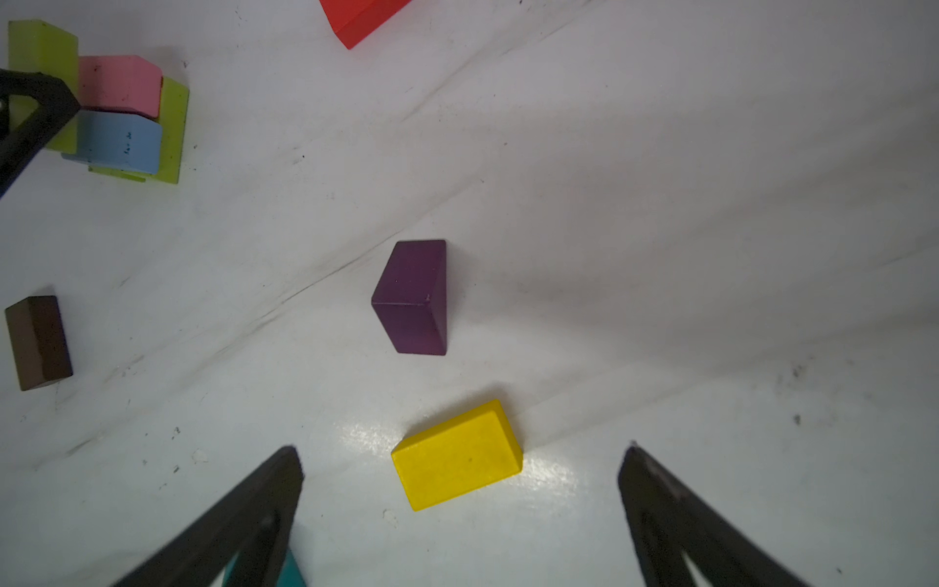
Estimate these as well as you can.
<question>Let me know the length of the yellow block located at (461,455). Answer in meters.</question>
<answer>~0.062 meters</answer>
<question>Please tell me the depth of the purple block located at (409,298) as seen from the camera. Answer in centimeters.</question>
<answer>~15.1 centimeters</answer>
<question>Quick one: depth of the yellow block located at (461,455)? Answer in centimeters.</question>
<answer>~15.9 centimeters</answer>
